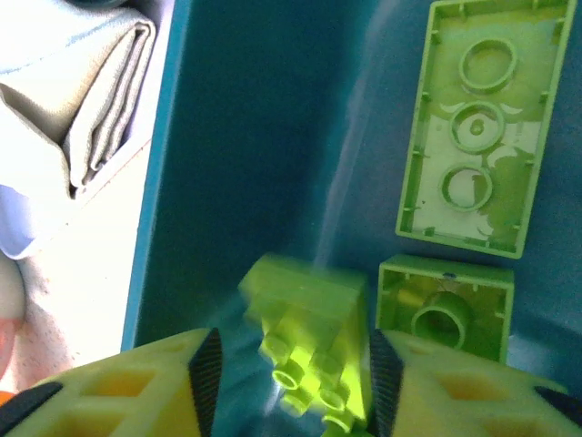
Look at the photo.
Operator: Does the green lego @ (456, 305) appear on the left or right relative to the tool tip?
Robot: Easy: right.
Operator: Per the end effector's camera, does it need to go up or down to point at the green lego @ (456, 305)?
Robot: Nudge it up.
